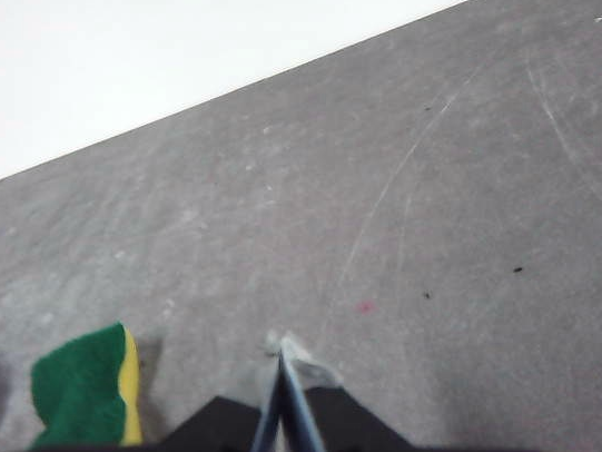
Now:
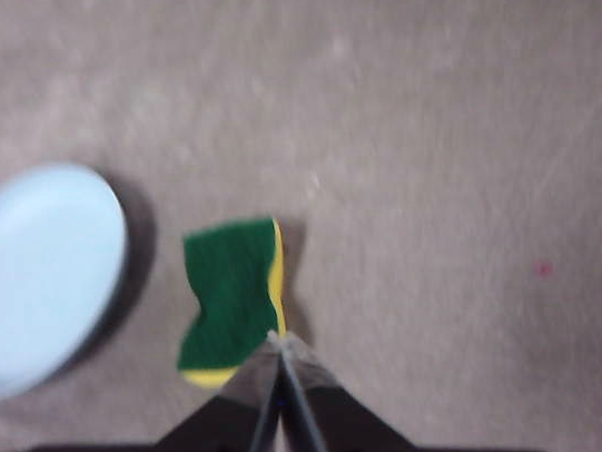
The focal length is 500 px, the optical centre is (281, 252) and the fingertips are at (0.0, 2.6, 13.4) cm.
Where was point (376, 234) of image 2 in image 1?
[226, 325]
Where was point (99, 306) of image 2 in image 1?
out of view
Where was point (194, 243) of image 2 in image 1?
[42, 363]
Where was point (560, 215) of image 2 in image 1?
[369, 269]
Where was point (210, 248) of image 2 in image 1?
[57, 361]
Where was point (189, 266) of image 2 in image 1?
[35, 389]
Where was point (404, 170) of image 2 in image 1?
[245, 276]
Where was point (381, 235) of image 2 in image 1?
[230, 325]
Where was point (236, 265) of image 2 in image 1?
[83, 369]
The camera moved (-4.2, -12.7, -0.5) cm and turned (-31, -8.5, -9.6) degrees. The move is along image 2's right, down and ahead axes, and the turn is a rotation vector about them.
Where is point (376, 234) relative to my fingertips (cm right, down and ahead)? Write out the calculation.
In image 1: (226, 325)
Lens distortion: small
Without the rotation = (226, 325) rotated by (31, 8.5, 9.6) degrees = (313, 39)
Shift in y = 39 - 234 = -195 px
Pixels from centre = 39 - 252 = -213 px
Depth = (focal length × move down - pixels from centre × move ahead) / shift = (500 × (-12.7) - (-213) × (-0.5)) / (-195) = (-6350 - 106.5) / (-195) = -6456.5 / (-195) = 33.1 cm
Right of the camera = (x - centre x) × depth / focal length = (376 - 281) × 33.1 / 500 = 6.3 cm
Down from the camera = (y - centre y) × depth / focal length = (234 - 252) × 33.1 / 500 = -1.2 cm
Offset = (right, down, depth) - fingertips = (6.3, -1.2, 33.1) - (0.0, 2.6, 13.4) = (6.3, -3.8, 19.7) cm
Is that point where the fingertips would close? no
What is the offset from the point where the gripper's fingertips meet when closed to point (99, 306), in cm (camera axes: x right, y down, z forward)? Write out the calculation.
In image 1: out of view, so can't triangulate
Depth ≈ 36.0 cm
Right of the camera = (x - centre x) × depth / focal length = (99 - 281) × 36.0 / 500 = -13.1 cm
Down from the camera = (y - centre y) × depth / focal length = (306 - 252) × 36.0 / 500 = 3.9 cm
Offset = (right, down, depth) - fingertips = (-13.1, 3.9, 36.0) - (0.0, 2.6, 13.4) = (-13.1, 1.3, 22.6) cm
Is that point where the fingertips would close? no
